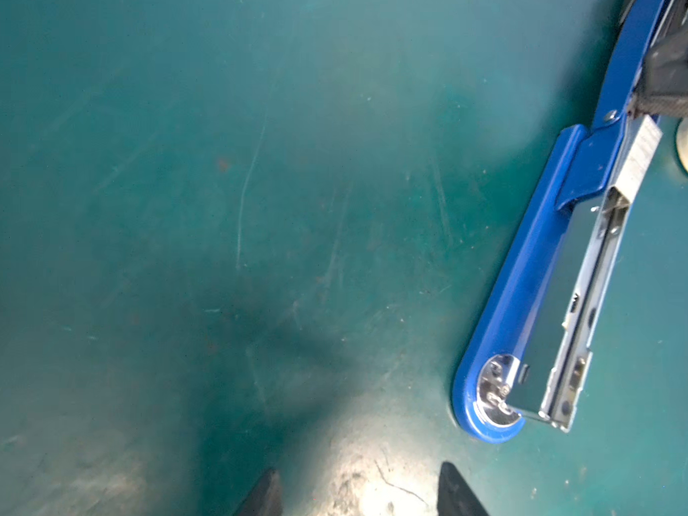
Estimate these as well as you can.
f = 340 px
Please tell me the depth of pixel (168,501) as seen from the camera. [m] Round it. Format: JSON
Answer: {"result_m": 0.10}
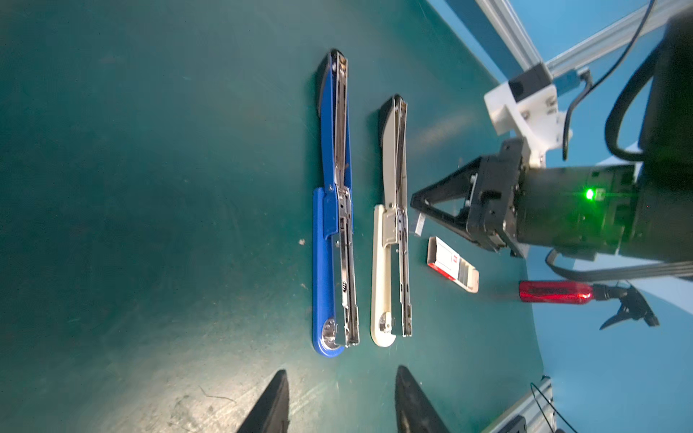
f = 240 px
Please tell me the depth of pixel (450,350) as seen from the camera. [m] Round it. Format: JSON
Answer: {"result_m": 0.35}
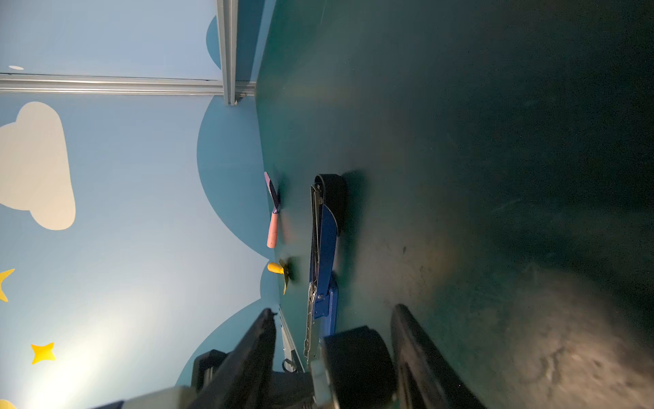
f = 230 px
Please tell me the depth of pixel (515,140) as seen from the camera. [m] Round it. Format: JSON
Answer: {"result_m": 0.09}
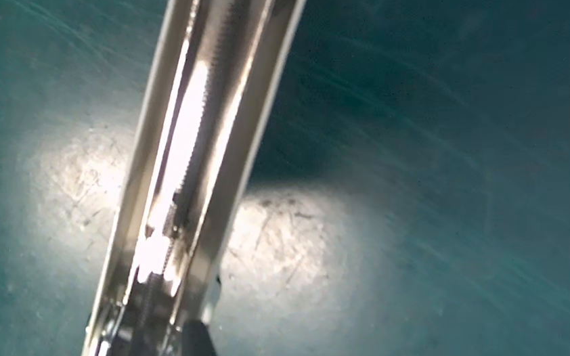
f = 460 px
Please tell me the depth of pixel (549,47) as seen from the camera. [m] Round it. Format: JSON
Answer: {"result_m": 0.10}
